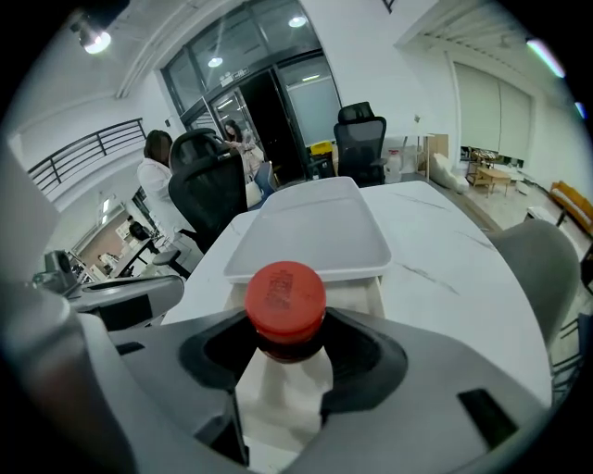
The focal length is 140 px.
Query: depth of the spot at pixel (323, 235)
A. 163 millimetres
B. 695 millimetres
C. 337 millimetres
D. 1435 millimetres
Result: A
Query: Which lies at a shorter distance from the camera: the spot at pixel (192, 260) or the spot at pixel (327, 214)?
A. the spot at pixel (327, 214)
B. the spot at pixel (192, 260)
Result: A
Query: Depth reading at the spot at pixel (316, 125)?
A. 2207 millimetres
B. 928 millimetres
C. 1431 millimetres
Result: A
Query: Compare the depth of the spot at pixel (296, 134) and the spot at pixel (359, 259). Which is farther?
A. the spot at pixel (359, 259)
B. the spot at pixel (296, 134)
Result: B
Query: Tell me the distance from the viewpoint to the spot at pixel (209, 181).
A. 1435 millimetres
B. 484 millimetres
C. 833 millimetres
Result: B
